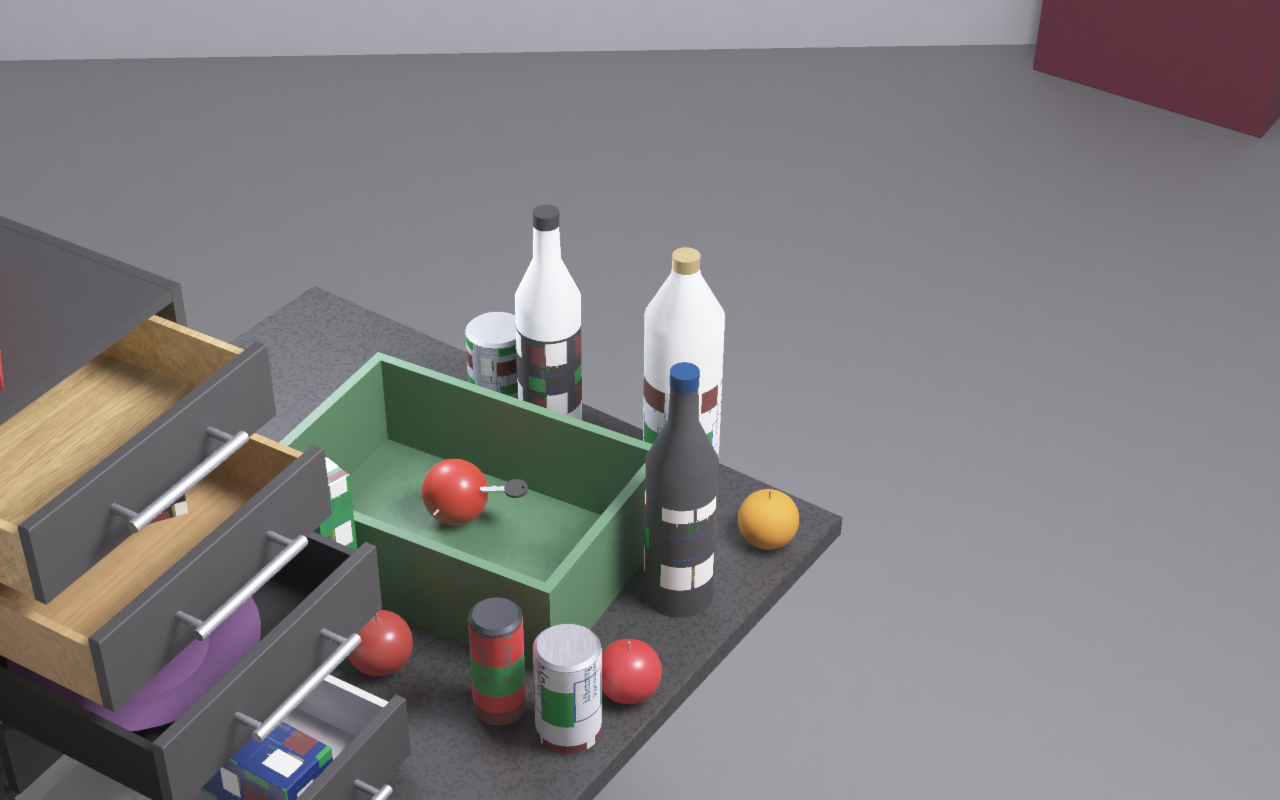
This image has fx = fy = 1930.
<question>depth from camera for the key near (509, 488)
Use cm. Return JSON.</question>
<answer>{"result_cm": 214}</answer>
<question>depth from camera for the bottle near (549, 324)
Use cm. Return JSON.</question>
<answer>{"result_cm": 220}</answer>
<question>depth from camera for the can near (567, 688)
Use cm. Return JSON.</question>
<answer>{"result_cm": 185}</answer>
